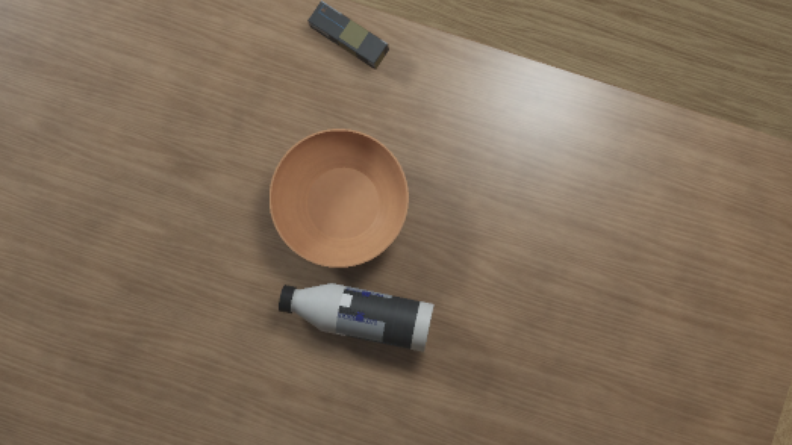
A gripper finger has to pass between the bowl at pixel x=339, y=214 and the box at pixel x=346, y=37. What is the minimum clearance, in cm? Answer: 8.4 cm.
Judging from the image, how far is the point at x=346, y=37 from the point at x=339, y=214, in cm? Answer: 19.6 cm.
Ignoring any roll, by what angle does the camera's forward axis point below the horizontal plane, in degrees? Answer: 83 deg.
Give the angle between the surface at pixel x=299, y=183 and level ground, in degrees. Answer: 41 deg.
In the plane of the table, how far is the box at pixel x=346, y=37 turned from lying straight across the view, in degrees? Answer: 34 deg.
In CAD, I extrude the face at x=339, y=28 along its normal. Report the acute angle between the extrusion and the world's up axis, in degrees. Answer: 1 deg.
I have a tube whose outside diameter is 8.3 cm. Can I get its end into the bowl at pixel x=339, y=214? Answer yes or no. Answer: Yes.
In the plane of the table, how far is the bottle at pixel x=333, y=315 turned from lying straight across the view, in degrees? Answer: 12 deg.
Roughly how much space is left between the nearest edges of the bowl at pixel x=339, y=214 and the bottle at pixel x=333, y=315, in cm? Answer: 2.0 cm.
